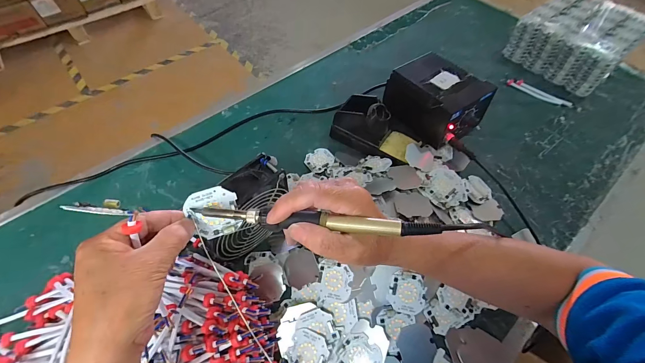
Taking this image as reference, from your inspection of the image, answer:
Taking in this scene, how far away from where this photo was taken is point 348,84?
618 mm

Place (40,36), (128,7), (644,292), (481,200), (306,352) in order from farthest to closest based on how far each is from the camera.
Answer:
(128,7) > (40,36) > (481,200) > (306,352) > (644,292)

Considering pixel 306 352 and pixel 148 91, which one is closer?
pixel 306 352

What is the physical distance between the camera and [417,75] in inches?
19.78

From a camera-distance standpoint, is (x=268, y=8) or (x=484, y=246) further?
(x=268, y=8)

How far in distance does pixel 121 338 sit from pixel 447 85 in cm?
50.9

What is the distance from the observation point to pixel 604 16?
61.2 centimetres

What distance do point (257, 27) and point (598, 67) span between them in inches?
75.60

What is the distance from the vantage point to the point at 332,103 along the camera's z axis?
1.906ft

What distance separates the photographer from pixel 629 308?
0.23 meters

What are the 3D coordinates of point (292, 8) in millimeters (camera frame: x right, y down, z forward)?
(-212, -1231, 2126)

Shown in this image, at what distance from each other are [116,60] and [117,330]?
2396 millimetres

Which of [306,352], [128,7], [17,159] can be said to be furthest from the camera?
[128,7]

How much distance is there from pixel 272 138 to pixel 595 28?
668 millimetres

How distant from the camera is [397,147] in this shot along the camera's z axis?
0.50m

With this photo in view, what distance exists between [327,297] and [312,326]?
37 mm

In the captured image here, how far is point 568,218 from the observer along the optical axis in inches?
17.85

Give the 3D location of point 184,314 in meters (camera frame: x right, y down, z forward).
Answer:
(-0.140, 0.134, 0.301)

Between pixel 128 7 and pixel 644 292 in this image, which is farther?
pixel 128 7

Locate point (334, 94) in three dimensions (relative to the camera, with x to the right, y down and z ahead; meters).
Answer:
(0.023, -0.174, 0.597)

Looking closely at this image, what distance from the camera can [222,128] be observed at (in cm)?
54.2

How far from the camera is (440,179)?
1.494ft

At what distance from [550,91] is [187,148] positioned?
716mm
